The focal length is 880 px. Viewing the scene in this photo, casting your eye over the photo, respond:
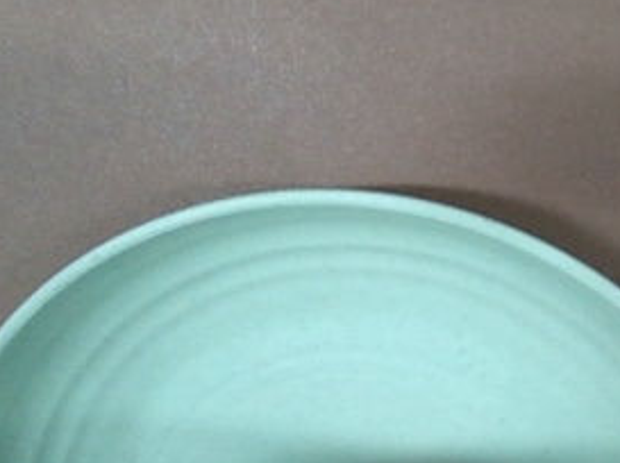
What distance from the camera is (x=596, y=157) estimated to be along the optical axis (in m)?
0.187

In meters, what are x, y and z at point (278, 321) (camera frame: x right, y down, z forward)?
(-0.007, 0.021, 0.204)

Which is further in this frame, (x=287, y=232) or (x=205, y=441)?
(x=205, y=441)

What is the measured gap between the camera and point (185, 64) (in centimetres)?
21.0

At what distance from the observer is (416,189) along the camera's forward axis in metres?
0.199

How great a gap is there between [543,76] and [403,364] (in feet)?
0.233

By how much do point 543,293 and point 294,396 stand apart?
0.213 feet

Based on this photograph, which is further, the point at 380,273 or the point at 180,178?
the point at 180,178

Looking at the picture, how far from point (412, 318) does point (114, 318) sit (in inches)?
2.62

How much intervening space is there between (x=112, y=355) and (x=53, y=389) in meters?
0.016

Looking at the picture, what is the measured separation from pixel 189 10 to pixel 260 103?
0.025 metres

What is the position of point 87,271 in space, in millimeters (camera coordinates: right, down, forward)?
(-46, 9, 196)

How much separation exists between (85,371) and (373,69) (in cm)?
9.5

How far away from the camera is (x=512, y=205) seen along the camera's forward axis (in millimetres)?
193

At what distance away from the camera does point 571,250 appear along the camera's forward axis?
0.191 meters

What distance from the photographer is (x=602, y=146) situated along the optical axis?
186 millimetres

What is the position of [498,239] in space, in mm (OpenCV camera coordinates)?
(37, 1, 170)

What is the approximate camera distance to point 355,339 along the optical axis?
20.0 centimetres

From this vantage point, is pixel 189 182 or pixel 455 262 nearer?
pixel 455 262

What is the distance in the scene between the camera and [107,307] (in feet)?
0.672

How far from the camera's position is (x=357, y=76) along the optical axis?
0.199m
